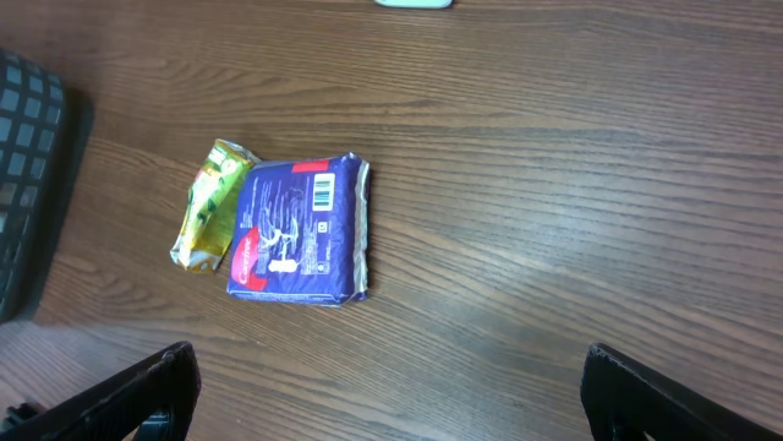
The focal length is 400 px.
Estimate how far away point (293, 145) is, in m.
0.426
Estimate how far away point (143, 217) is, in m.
0.490
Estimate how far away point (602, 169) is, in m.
0.319
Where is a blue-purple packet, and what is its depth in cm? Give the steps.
Position in the image: (300, 230)
Edge pixels: (297, 301), (299, 161)
Size in pixels = sqrt((299 - 297)^2 + (301 - 161)^2) = 140 px
Real size ≈ 12.2 cm
Depth = focal length * real size / size in pixels = 400 * 12.2 / 140 = 34.9 cm
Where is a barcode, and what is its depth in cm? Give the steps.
Position in the image: (324, 178)
Edge pixels: (322, 210), (324, 175)
Size in pixels = sqrt((324 - 322)^2 + (210 - 175)^2) = 35 px
Real size ≈ 3.1 cm
Depth = focal length * real size / size in pixels = 400 * 3.1 / 35 = 35.4 cm
